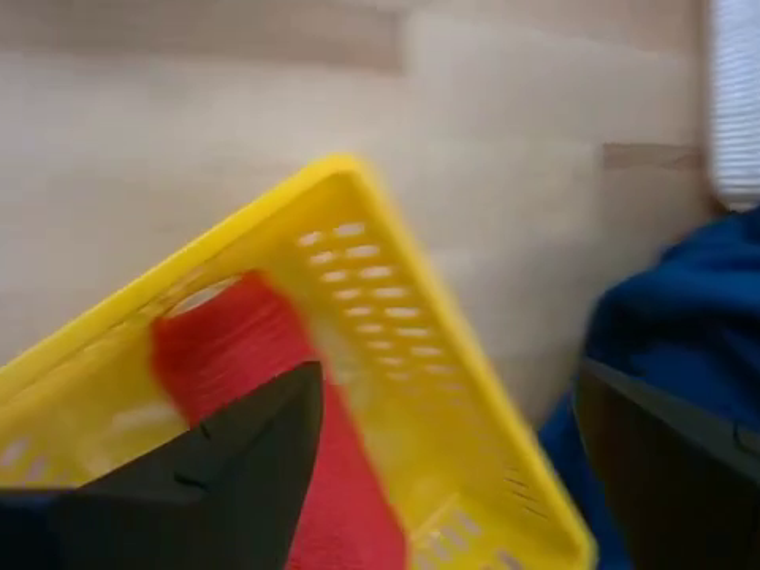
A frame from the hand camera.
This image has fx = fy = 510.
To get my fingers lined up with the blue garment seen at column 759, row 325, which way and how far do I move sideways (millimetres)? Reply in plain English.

From here, 99 mm right.

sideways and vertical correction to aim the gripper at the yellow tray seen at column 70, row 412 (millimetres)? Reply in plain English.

Needs 107 mm left and 28 mm down to point at the yellow tray seen at column 70, row 412.

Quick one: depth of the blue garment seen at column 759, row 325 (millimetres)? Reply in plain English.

About 158 mm.

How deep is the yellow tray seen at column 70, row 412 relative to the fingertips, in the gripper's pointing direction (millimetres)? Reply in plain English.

Approximately 28 mm.

